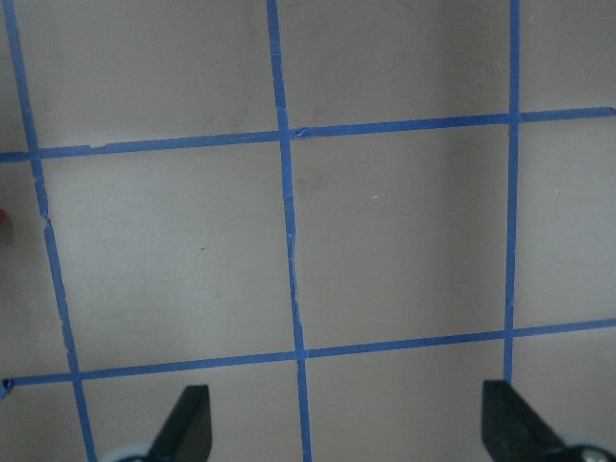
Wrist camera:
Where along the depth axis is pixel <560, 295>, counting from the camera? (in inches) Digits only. 19.8
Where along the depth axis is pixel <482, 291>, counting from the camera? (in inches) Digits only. 19.5
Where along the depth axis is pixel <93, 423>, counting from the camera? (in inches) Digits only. 19.5
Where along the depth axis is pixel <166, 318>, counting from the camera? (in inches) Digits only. 18.7
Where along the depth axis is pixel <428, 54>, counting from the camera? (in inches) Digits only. 17.3
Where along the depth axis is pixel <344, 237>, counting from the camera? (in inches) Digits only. 18.6
